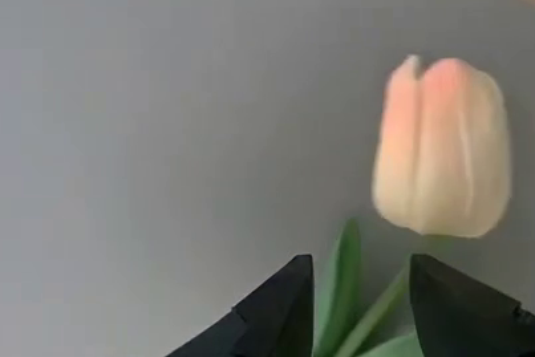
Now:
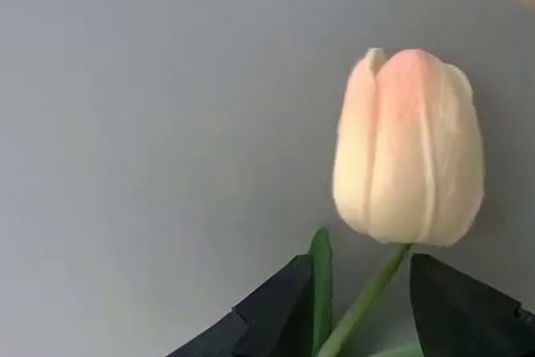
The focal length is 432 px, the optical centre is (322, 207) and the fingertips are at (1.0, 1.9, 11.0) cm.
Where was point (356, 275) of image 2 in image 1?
[390, 265]
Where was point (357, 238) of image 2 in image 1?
[396, 231]
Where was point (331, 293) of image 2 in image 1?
[357, 284]
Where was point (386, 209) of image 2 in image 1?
[428, 204]
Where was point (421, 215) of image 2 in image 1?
[459, 210]
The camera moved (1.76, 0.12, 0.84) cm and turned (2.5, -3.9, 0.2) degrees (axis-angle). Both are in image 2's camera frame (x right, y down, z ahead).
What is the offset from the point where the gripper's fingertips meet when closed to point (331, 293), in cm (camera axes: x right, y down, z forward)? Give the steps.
In image 1: (357, 284)
Lens distortion: small
Corrected for the turn = (357, 284) rotated by (-2.5, 3.9, -0.2) degrees = (388, 304)
Shift in x = 388 − 331 = 57 px
Pixels from centre = 388 − 322 = 66 px
Depth = (focal length × move right − pixels from centre × move ahead) ÷ shift = (432 × 1.76 − 66 × 0.84) ÷ 57 = (760.32 − 55.44) ÷ 57 = 704.88 ÷ 57 = 12.4 cm
Right of the camera = (x − centre x) × depth ÷ focal length = (331 − 322) × 12.4 ÷ 432 = 0.3 cm
Down from the camera = (y − centre y) × depth ÷ focal length = (293 − 207) × 12.4 ÷ 432 = 2.5 cm
Offset = (right, down, depth) − fingertips = (0.3, 2.5, 12.4) − (1.0, 1.9, 11.0) = (-0.7, 0.6, 1.4) cm
Is that point where the fingertips would close? maybe
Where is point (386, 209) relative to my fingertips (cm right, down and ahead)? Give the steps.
In image 1: (428, 204)
Lens distortion: small
Corrected for the turn = (428, 204) rotated by (-2.5, 3.9, -0.2) degrees = (460, 223)
Shift in x = 460 − 386 = 74 px
Pixels from centre = 460 − 322 = 138 px
Depth = (focal length × move right − pixels from centre × move ahead) ÷ shift = (432 × 1.76 − 138 × 0.84) ÷ 74 = (760.32 − 115.92) ÷ 74 = 644.4 ÷ 74 = 8.7 cm
Right of the camera = (x − centre x) × depth ÷ focal length = (386 − 322) × 8.7 ÷ 432 = 1.3 cm
Down from the camera = (y − centre y) × depth ÷ focal length = (209 − 207) × 8.7 ÷ 432 = 0.0 cm
Offset = (right, down, depth) − fingertips = (1.3, 0.0, 8.7) − (1.0, 1.9, 11.0) = (0.3, -1.9, -2.3) cm
Is that point where the fingertips would close? no
